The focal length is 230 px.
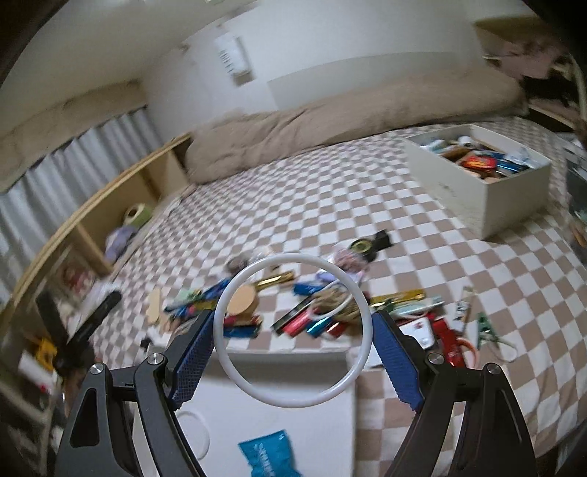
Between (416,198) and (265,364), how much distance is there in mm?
465

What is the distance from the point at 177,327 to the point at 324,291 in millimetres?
306

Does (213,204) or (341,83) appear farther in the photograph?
(341,83)

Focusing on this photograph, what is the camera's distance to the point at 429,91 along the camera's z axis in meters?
0.685

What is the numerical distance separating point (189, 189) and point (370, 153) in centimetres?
89.9

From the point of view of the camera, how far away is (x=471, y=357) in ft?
0.614

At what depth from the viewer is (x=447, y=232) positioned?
0.357m

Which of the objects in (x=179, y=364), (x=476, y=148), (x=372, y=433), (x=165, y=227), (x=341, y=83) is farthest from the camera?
(x=341, y=83)

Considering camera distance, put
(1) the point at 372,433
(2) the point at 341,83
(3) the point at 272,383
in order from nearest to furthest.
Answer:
(1) the point at 372,433
(3) the point at 272,383
(2) the point at 341,83

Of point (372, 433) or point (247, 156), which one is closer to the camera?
point (372, 433)

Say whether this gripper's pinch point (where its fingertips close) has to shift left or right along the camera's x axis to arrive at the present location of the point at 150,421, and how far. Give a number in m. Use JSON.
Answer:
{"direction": "left", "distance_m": 0.043}

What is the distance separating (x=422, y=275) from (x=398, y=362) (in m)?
0.280

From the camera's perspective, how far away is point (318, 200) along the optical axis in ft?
1.985

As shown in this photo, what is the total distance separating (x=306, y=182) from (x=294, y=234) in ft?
0.890

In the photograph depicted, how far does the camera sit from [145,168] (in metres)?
1.099

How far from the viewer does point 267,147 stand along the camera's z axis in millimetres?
1015

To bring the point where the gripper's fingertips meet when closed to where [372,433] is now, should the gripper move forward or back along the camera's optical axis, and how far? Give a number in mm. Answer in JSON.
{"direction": "forward", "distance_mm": 44}

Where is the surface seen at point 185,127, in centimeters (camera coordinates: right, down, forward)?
(-75.9, -86.2, 124.5)

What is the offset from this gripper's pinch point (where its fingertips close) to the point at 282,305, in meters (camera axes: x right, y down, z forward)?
(-0.024, 0.053, 0.248)

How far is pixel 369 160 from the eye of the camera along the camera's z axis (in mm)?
694

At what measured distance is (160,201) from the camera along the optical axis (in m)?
1.187

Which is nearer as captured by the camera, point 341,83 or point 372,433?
point 372,433

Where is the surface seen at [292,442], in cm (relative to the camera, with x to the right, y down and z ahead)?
(-0.3, 21.6, 19.1)

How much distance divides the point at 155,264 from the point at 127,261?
0.233 meters

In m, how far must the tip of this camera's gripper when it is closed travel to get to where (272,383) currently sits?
0.180

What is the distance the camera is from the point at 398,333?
0.090 metres

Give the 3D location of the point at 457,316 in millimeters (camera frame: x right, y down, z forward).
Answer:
(209, 82, 231)
